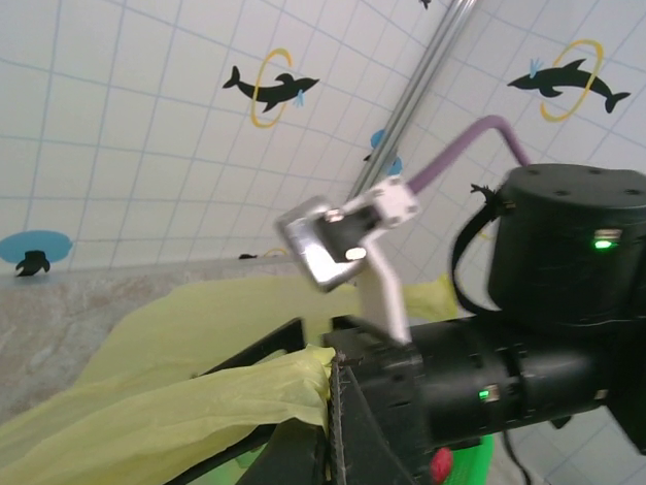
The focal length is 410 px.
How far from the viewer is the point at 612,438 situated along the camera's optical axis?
2.185ft

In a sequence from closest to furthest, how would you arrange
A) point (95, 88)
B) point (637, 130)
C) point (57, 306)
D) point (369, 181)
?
1. point (95, 88)
2. point (57, 306)
3. point (637, 130)
4. point (369, 181)

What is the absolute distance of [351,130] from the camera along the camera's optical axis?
83.5 centimetres

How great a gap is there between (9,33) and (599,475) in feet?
3.390

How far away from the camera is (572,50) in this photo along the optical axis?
688mm

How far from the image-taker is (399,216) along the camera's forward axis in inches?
6.91

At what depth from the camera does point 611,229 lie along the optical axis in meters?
0.147

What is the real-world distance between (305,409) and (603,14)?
33.38 inches

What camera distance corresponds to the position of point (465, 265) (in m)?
0.823

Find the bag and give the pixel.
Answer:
(146, 402)

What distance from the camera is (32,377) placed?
436 mm

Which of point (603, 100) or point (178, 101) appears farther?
point (603, 100)

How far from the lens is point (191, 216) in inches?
27.67

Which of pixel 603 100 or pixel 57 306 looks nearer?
pixel 57 306

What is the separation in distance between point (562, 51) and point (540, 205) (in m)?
0.710

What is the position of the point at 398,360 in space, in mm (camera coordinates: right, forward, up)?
(28, 148, -43)

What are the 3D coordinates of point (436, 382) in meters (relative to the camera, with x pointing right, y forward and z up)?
(0.048, 0.171, -0.059)

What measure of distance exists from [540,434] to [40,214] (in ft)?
2.939
